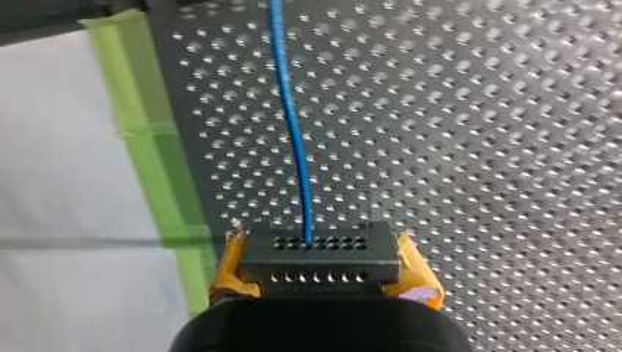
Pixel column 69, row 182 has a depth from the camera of 419 mm.
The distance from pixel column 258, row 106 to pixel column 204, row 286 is 207 mm.
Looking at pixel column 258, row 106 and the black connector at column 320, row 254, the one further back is pixel column 258, row 106.
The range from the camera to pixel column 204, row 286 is 456 mm.
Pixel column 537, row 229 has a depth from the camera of 376 mm.
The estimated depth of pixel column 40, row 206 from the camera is 439 mm.
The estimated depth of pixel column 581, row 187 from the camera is 357 mm.
